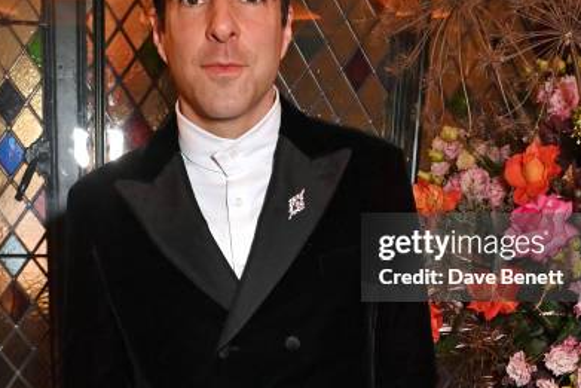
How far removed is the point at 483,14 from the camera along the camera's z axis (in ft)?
4.01

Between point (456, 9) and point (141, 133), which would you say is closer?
point (456, 9)

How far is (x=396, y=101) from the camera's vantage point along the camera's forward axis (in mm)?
2094

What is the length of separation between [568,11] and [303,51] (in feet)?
3.56

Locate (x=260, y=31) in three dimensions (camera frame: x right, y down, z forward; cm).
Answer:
(-4, -20, 96)

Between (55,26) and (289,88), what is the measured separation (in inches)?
24.6

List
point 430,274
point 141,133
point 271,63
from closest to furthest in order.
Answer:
point 271,63, point 430,274, point 141,133

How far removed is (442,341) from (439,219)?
19cm

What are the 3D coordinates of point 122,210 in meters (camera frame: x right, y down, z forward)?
(-0.24, 0.02, 1.08)

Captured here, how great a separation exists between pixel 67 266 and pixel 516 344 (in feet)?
2.15

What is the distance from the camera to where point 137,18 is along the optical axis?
199cm

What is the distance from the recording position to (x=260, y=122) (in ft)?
3.43

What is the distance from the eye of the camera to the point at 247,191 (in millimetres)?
1057

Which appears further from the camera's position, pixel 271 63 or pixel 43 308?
pixel 43 308

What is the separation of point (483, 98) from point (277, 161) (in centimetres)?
46

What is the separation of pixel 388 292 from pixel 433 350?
4.4 inches

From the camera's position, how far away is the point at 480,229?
1135mm

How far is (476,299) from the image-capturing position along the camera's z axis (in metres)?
1.12

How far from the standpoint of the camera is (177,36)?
96cm

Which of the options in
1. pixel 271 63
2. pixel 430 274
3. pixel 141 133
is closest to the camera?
pixel 271 63

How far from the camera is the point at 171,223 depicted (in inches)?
40.7

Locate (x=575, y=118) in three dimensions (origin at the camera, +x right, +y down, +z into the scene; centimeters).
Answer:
(36, -10, 98)

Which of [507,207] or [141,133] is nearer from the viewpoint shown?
[507,207]
